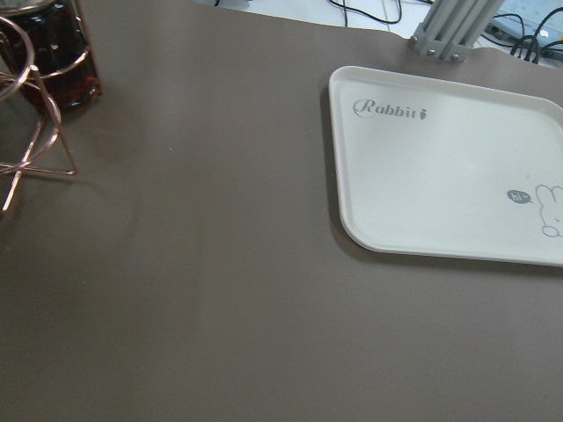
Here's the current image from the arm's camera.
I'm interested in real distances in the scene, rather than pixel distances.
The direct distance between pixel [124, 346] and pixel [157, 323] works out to 2.6 centimetres.
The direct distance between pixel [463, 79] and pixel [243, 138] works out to 29.6 centimetres.
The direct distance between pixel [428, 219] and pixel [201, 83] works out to 26.1 centimetres.
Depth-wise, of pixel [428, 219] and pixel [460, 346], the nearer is pixel [460, 346].
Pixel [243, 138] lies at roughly 39.2 centimetres from the camera.
